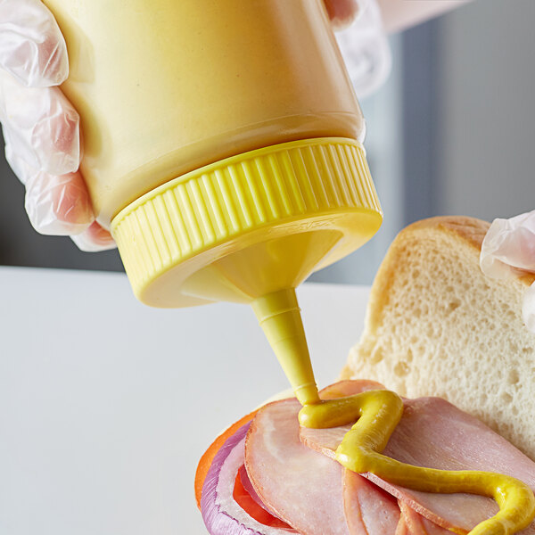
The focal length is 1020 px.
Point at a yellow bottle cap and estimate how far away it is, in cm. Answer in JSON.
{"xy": [251, 234], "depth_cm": 24.5}
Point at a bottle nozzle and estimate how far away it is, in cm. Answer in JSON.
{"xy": [288, 341], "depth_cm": 27.3}
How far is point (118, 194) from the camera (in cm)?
25.4
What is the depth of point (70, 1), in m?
0.250
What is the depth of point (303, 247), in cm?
26.2
